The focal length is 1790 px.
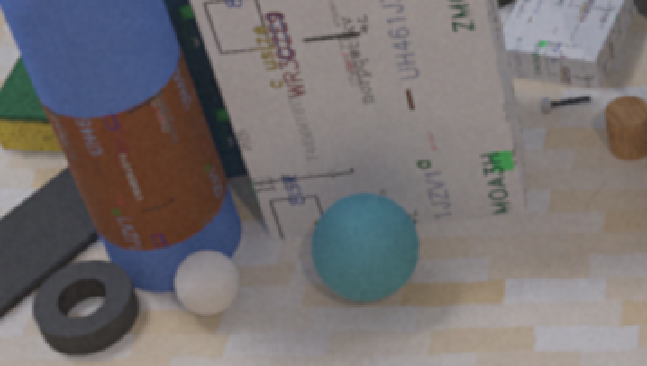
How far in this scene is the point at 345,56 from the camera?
1.05 metres

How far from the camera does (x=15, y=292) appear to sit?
1.17 metres

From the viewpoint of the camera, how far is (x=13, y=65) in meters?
1.30

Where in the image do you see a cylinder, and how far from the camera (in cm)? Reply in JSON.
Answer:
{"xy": [629, 128], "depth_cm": 112.9}

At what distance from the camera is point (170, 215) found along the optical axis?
1.11m

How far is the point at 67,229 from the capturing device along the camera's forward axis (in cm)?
120.6

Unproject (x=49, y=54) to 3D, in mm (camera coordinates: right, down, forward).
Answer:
(-154, -72, 1021)

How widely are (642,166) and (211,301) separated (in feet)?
0.95

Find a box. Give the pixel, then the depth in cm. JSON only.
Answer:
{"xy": [568, 27], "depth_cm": 121.4}

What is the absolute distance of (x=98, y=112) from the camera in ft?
3.44

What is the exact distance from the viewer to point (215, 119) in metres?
1.18

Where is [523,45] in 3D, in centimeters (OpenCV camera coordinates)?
(13.6, -9.3, 121.0)

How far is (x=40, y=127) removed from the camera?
1259mm

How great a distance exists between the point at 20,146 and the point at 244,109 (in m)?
0.26

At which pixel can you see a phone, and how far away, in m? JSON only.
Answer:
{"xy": [18, 251], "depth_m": 1.201}

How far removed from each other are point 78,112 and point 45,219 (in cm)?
18.5
